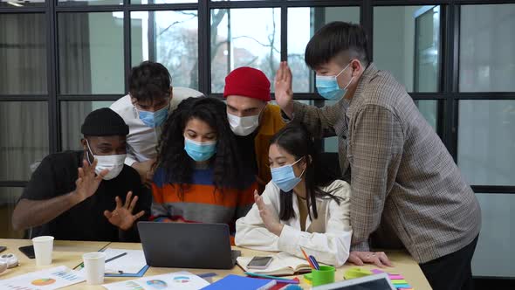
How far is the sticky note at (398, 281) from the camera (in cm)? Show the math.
Opposite edges: (391, 281), (407, 282)
Actual size across the line of sight: about 5.2 cm
Size in pixels = sqrt((407 - 391)^2 + (282 - 281)^2) = 16 px
Focal length: about 480 px
Distance from the camera = focal length * actual size / size in pixels = 480 * 5.2 / 16 = 156.0 cm
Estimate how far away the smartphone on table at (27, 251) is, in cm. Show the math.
Opposite edges: (18, 250), (34, 250)
Actual size across the line of sight: about 6.1 cm
Size in pixels = 34 - 18 = 16 px
Distance from the camera = focal length * actual size / size in pixels = 480 * 6.1 / 16 = 183.0 cm
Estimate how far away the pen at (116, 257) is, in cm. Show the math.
Opposite edges: (105, 261), (127, 252)
Actual size across the line of sight: about 9.0 cm
Size in pixels = sqrt((127 - 105)^2 + (261 - 252)^2) = 24 px
Distance from the camera = focal length * actual size / size in pixels = 480 * 9.0 / 24 = 180.0 cm
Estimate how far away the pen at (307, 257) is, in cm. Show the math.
Opposite edges: (300, 247), (314, 269)
Actual size across the line of sight: about 8.9 cm
Size in pixels = sqrt((314 - 300)^2 + (269 - 247)^2) = 26 px
Distance from the camera = focal length * actual size / size in pixels = 480 * 8.9 / 26 = 164.3 cm
